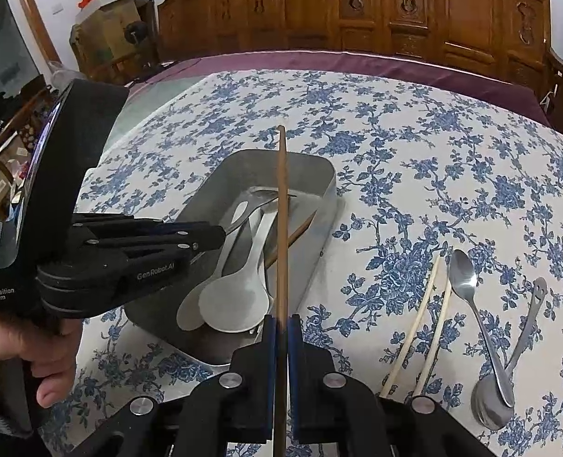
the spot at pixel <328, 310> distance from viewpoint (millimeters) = 224
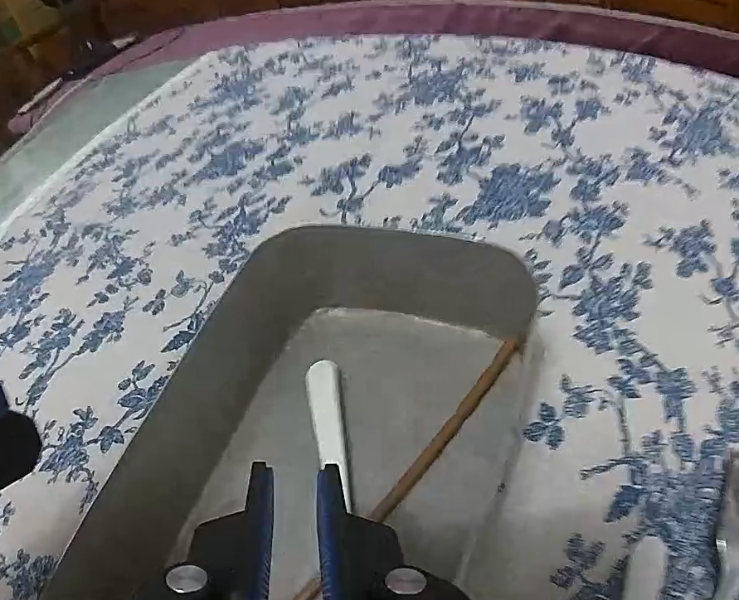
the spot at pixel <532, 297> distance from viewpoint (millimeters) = 181
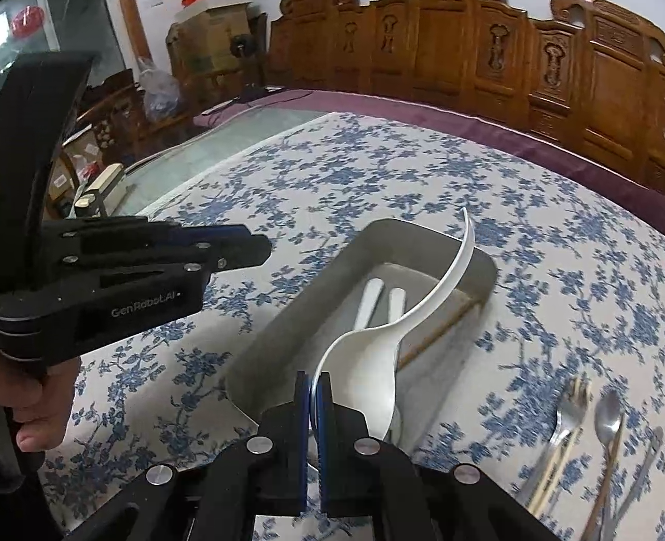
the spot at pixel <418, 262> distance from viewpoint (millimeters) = 301
